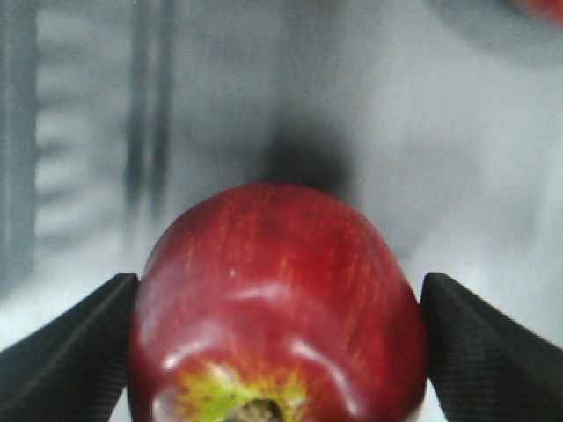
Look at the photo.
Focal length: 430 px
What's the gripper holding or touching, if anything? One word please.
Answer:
Apple
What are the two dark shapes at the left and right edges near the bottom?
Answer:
They're the gripper's fingers.
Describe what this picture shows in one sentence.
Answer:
A shiny dark red apple sits between two dark gripper fingers above a blurry grey surface, with part of another red object in the top right corner.
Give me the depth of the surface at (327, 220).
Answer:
10.4 cm
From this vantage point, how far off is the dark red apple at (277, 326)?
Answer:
8.3 cm
